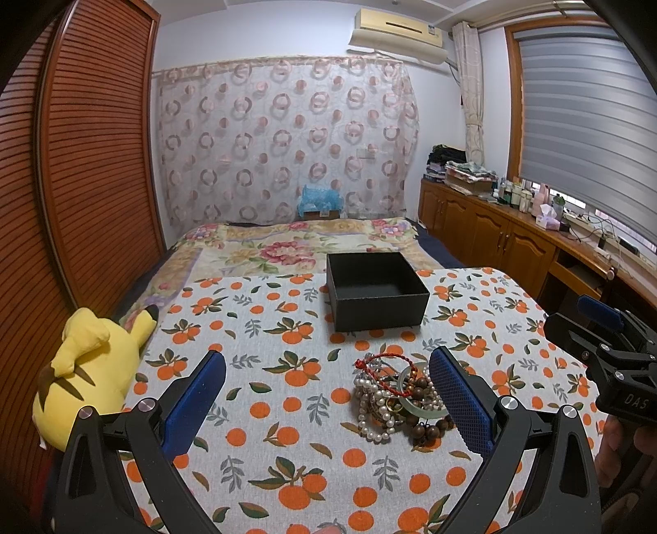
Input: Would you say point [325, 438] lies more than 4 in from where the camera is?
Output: yes
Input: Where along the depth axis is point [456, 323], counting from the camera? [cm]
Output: 35.0 cm
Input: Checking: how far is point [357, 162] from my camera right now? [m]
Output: 2.047 m
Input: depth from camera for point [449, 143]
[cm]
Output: 198.0 cm
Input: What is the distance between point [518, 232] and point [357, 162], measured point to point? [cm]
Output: 144.8 cm
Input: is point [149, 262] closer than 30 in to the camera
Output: no
